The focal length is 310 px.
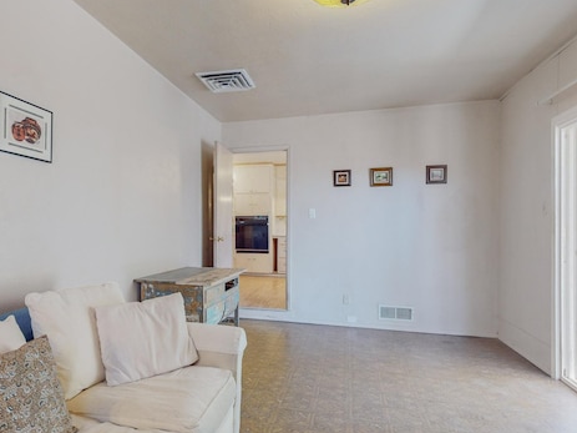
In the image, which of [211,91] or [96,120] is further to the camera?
[211,91]

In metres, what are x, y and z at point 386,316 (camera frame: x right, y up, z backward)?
(1.17, -1.18, -3.53)

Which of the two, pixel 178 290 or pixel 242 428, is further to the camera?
pixel 178 290

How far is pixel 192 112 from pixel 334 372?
294cm

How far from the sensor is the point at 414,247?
3.50 meters

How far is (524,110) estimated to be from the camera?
9.30ft

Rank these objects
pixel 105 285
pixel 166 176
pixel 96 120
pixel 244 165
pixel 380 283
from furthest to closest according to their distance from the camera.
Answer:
pixel 244 165 → pixel 380 283 → pixel 166 176 → pixel 96 120 → pixel 105 285

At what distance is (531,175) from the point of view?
8.90 ft

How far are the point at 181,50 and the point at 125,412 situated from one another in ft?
7.83

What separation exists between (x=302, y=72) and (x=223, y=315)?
88.1 inches

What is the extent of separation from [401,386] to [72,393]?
6.82 ft

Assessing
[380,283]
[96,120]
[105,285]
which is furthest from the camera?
[380,283]

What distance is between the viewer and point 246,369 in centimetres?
253

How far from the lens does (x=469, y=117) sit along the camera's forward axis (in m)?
3.39

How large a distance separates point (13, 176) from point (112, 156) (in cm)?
70

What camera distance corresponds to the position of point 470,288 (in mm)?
3338

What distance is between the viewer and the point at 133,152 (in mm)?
2453

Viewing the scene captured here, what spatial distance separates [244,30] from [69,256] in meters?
1.85

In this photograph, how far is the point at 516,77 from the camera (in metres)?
2.82

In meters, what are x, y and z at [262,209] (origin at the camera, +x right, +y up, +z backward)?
(-0.57, 0.15, -6.86)

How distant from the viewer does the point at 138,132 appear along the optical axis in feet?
8.24

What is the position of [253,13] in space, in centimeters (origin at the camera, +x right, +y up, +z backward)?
(-22, 128, -198)
